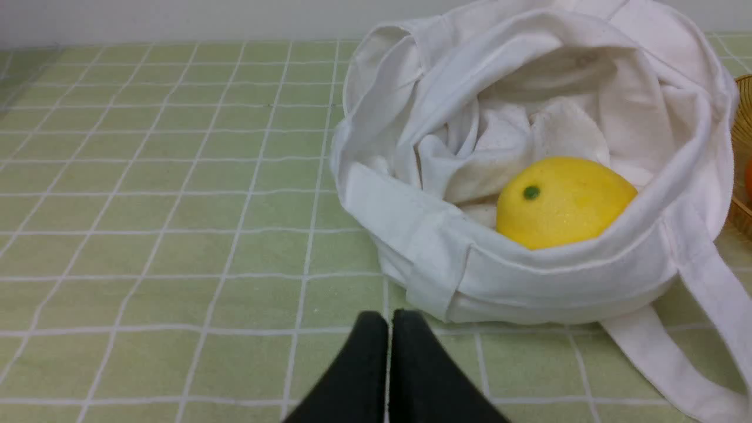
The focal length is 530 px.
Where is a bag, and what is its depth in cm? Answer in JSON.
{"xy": [528, 282], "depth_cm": 22.3}
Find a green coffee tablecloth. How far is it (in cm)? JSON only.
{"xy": [175, 235], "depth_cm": 33.9}
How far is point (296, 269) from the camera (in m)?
0.315
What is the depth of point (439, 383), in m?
0.084
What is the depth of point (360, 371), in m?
0.088
